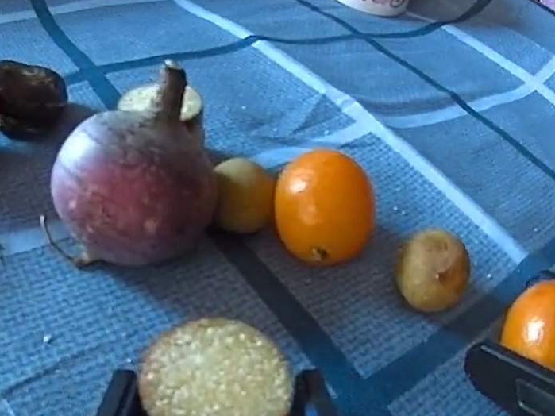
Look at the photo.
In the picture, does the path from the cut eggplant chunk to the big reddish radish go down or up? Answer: up
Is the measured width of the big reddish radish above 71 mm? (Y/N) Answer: N
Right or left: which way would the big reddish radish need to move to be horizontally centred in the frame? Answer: right
